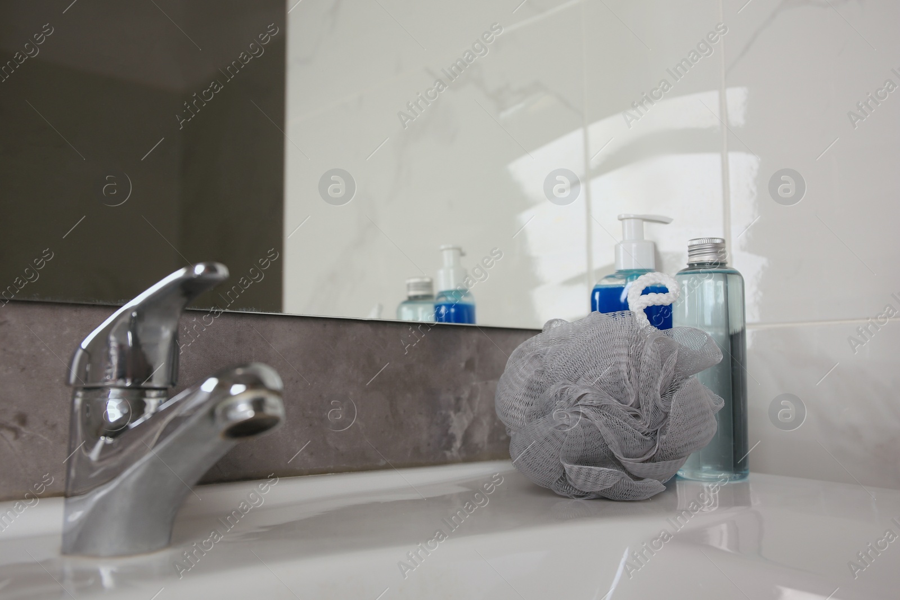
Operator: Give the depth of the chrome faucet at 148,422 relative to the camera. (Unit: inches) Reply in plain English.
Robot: The scene depth at the chrome faucet at 148,422 is 17 inches.
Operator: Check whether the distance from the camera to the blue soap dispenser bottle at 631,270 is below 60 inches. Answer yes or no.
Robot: yes
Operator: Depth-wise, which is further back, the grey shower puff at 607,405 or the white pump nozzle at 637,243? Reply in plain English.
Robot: In terms of distance to the camera, between the grey shower puff at 607,405 and the white pump nozzle at 637,243 the larger belongs to the white pump nozzle.
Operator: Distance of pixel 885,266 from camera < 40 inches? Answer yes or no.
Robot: yes
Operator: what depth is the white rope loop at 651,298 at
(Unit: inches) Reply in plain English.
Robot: The white rope loop at 651,298 has a depth from the camera of 24 inches.
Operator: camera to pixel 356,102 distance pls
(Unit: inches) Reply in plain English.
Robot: The distance from the camera to pixel 356,102 is 26 inches.
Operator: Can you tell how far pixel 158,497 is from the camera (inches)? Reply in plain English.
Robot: The scene depth at pixel 158,497 is 17 inches.
